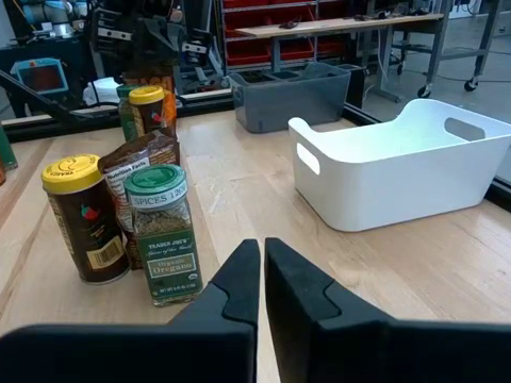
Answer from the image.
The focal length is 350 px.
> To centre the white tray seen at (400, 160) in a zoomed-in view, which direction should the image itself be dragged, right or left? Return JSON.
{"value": "left"}
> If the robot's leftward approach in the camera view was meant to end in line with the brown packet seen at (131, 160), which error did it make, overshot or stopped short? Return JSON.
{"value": "stopped short"}
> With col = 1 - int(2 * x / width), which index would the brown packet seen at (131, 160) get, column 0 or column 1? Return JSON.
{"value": "column 1"}
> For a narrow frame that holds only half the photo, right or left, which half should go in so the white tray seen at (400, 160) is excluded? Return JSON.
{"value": "left"}
